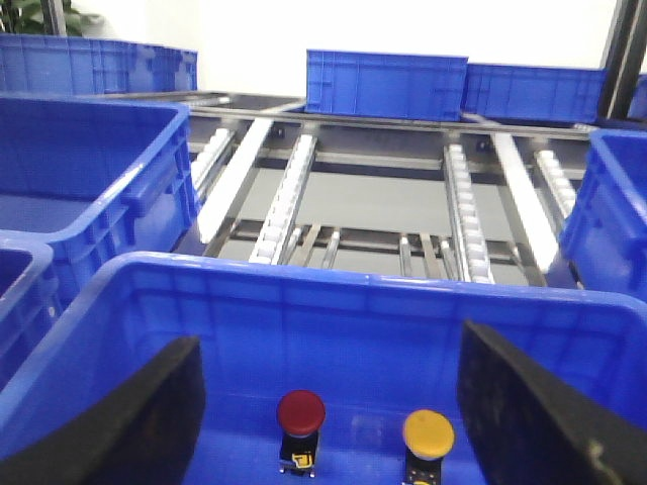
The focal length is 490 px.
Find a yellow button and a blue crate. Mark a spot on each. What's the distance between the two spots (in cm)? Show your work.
Yellow button: at (428, 431), depth ≈ 37.3 cm
Blue crate: at (349, 83), depth ≈ 128.6 cm
Difference in the image plane ≈ 53.5 cm
Depth difference = 128.6 - 37.3 = 91.3 cm
Total distance = √(difference in the image plane² + depth difference²) = √(53.5² + 91.3²) = 105.8 cm
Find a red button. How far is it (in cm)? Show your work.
Pixel: (301, 409)
Opposite edges: (277, 412), (325, 412)
Apparent size = 325 - 277 = 48 px
Actual size ≈ 3.7 cm
Distance from the camera = focal length × actual size / apparent size = 490 × 3.7 / 48 = 37.8 cm
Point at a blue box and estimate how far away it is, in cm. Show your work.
Pixel: (499, 91)
Opposite edges: (532, 119), (535, 67)
Apparent size = √((535 - 532)² + (119 - 67)²) = 52 px
Actual size ≈ 15.4 cm
Distance from the camera = focal length × actual size / apparent size = 490 × 15.4 / 52 = 145.1 cm
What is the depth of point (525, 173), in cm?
84.9
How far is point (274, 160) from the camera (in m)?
1.004
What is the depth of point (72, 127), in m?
0.696
